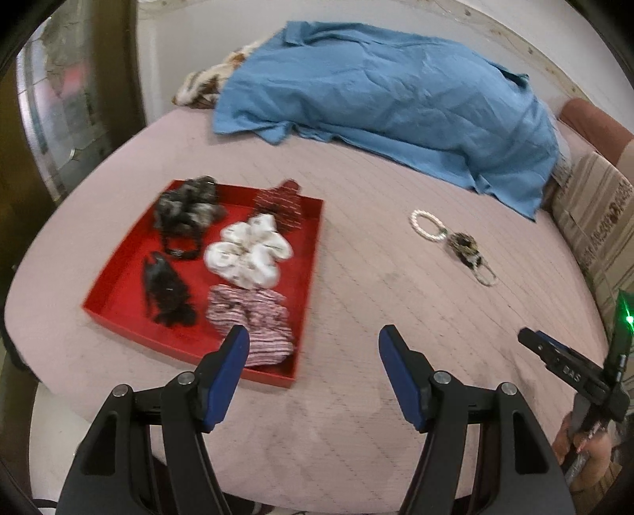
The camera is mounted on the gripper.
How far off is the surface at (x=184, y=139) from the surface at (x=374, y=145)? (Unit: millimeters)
Around 467 millimetres, point to point.

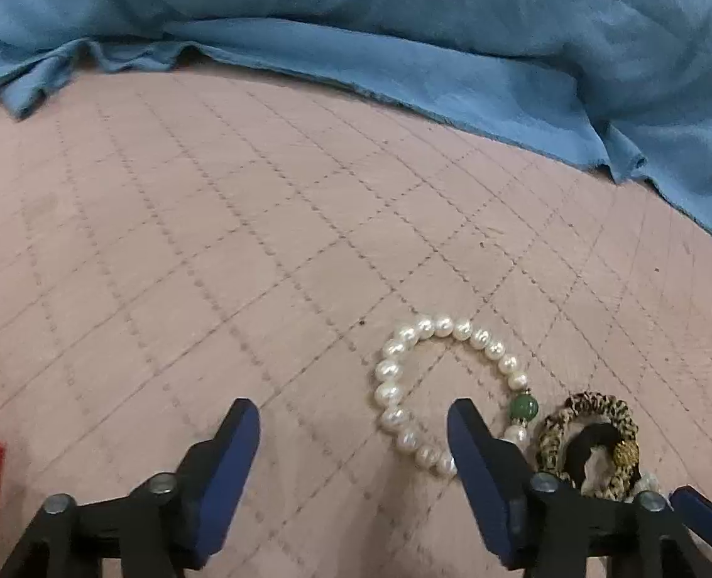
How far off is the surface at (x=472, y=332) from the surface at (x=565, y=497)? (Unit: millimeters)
Around 102 millimetres, point to point.

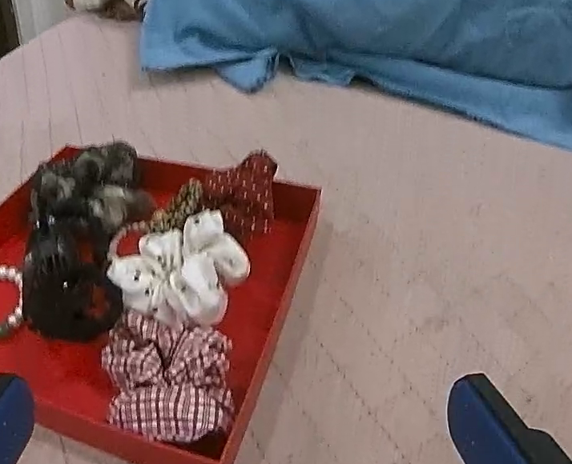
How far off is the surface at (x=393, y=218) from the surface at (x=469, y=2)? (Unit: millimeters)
Around 339 millimetres, point to point.

